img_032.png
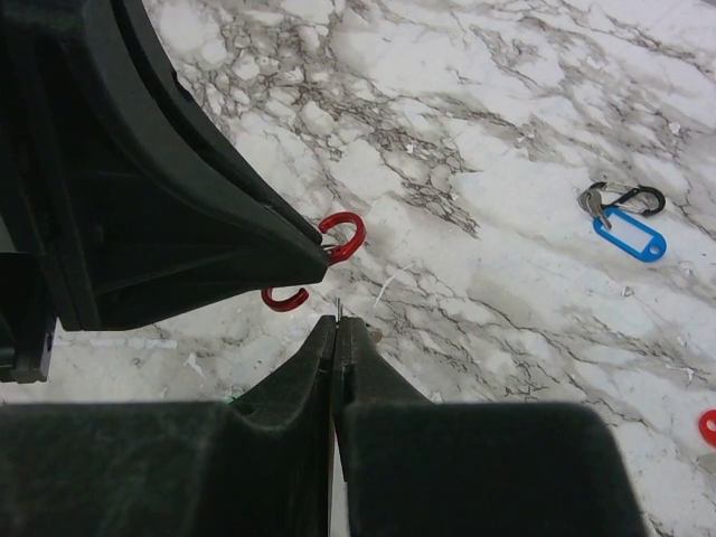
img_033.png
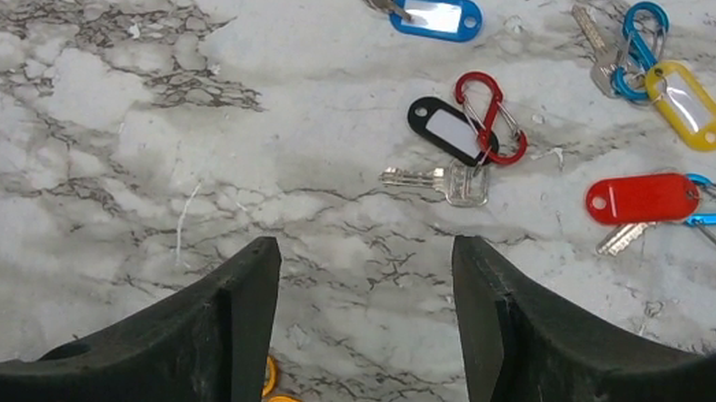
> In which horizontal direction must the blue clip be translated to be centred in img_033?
left
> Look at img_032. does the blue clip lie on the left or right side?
right
